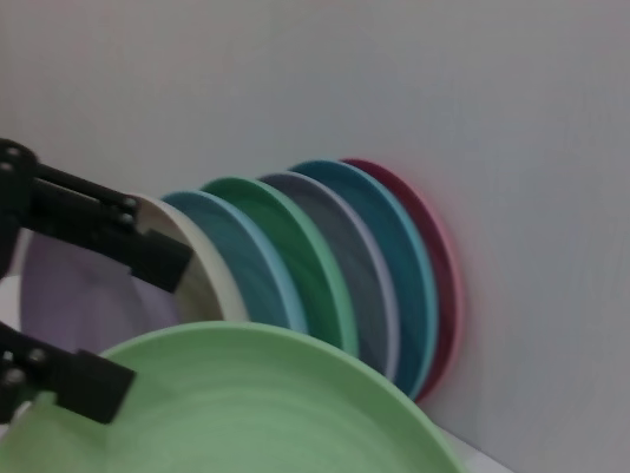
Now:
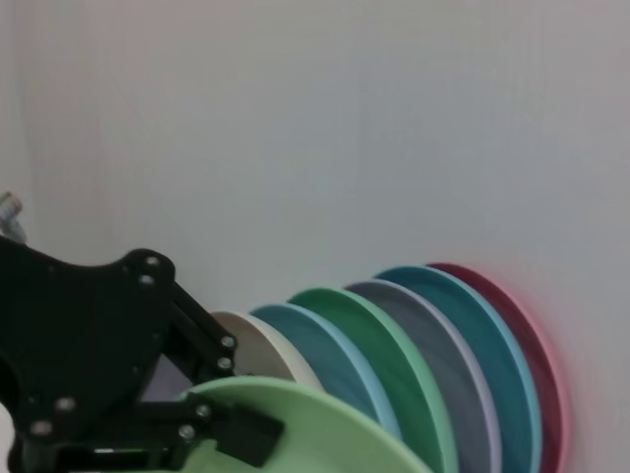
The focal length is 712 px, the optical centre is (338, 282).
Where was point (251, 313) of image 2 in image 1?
[163, 199]
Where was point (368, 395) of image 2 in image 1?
[275, 283]
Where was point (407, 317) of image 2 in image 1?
[317, 210]
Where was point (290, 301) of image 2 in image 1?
[203, 189]
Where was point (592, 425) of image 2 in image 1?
[485, 313]
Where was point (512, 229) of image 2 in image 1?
[420, 127]
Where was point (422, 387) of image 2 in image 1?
[328, 274]
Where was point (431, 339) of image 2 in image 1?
[338, 230]
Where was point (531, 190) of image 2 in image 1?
[439, 88]
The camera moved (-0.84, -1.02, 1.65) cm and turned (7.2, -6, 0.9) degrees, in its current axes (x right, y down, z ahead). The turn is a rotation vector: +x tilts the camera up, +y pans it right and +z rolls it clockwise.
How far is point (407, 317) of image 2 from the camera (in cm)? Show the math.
In image 1: (317, 210)
Lens distortion: small
Without the rotation = (317, 210) rotated by (-7.2, 6, -0.9) degrees = (391, 299)
Shift in y = 299 − 317 = -18 px
Pixels from centre = 299 − 282 = 17 px
Depth = (focal length × move down − pixels from centre × move ahead) / shift = (712 × (-1.02) − 17 × 1.65) / (-18) = (-726.24 − 28.05) / (-18) = -754.29 / (-18) = 41.9 cm
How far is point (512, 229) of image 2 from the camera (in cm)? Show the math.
In image 1: (420, 127)
Lens distortion: small
Without the rotation = (420, 127) rotated by (-7.2, 6, -0.9) degrees = (493, 215)
Shift in x = 493 − 512 = -19 px
Pixels from centre = 493 − 338 = 155 px
Depth = (focal length × move right − pixels from centre × move ahead) / shift = (712 × (-0.84) − 155 × 1.65) / (-19) = (-598.08 − 255.75) / (-19) = -853.83 / (-19) = 44.9 cm
